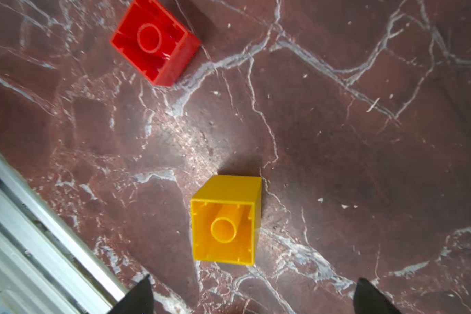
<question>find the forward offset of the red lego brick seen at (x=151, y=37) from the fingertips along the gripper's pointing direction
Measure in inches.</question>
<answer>2.8 inches ahead.</answer>
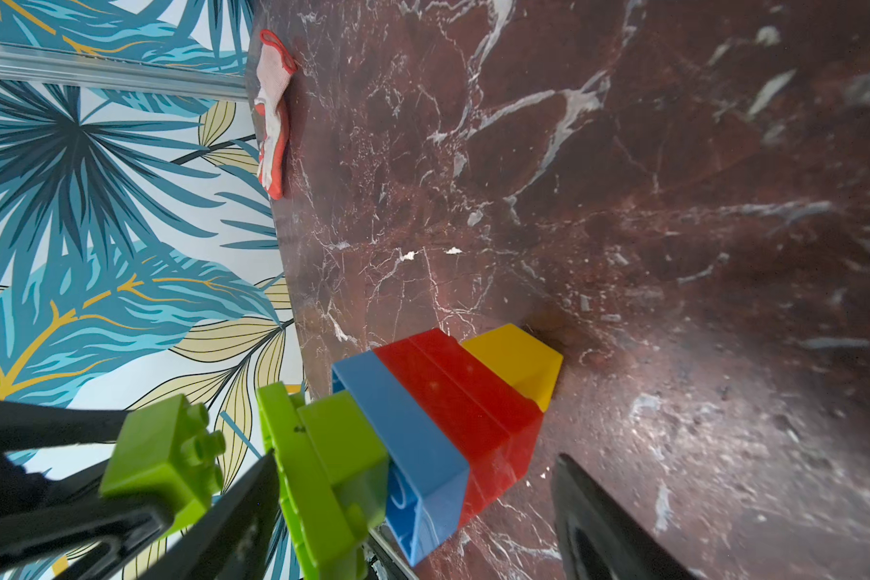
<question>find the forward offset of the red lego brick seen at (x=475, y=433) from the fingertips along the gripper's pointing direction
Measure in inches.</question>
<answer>0.6 inches ahead.</answer>
